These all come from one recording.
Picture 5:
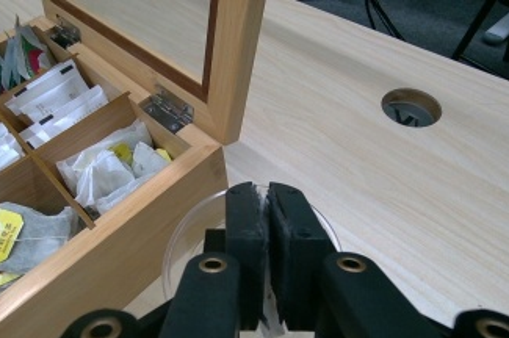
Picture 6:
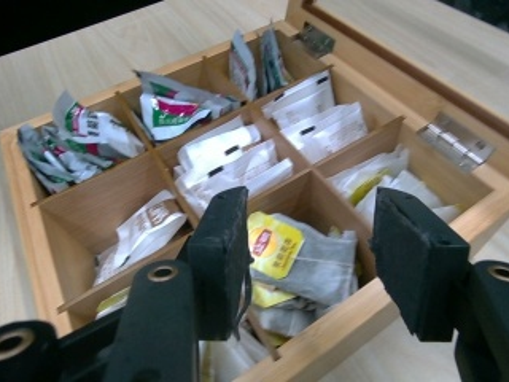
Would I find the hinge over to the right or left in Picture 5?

left

